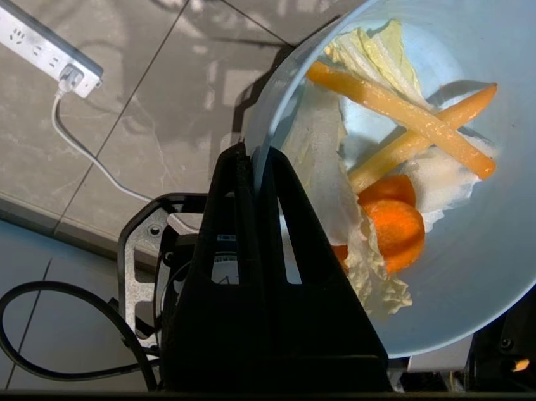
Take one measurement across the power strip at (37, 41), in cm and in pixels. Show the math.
Physical size ≈ 6.3 cm
Edge pixels: (25, 59), (47, 27)
Size in the image = √((47 − 25)² + (59 − 27)²) = 39 px
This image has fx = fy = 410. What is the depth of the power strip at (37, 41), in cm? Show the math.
Distance from the camera = focal length × physical size / size in the image = 410 × 6.3 / 39 = 66.2 cm
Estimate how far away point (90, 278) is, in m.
0.938
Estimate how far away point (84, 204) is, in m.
0.939
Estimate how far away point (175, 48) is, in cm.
70.5
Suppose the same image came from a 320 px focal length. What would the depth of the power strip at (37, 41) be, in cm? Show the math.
Distance from the camera = focal length × physical size / size in the image = 320 × 6.3 / 39 = 51.7 cm
